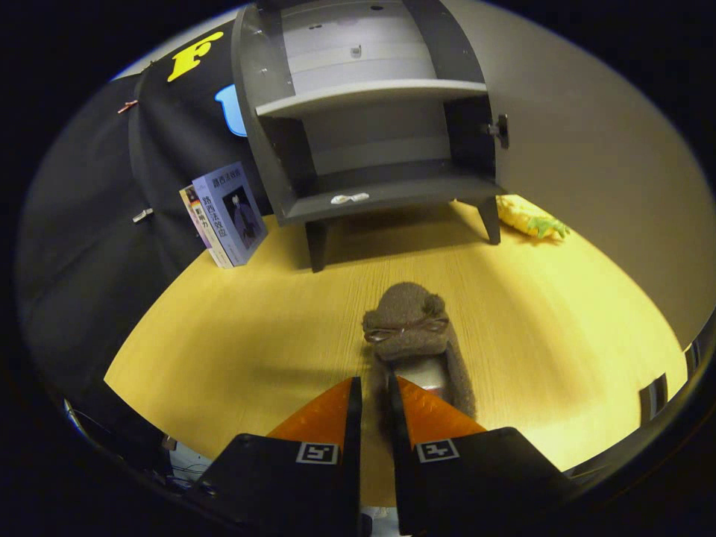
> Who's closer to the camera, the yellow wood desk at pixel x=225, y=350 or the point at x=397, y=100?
The yellow wood desk at pixel x=225, y=350
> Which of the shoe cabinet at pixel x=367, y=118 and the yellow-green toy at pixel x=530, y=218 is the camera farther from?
The shoe cabinet
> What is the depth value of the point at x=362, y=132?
0.484 meters
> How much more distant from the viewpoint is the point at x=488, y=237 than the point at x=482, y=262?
0.055 meters
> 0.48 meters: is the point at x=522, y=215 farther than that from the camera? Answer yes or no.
No
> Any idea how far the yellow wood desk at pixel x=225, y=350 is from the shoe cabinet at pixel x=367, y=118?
0.587 meters
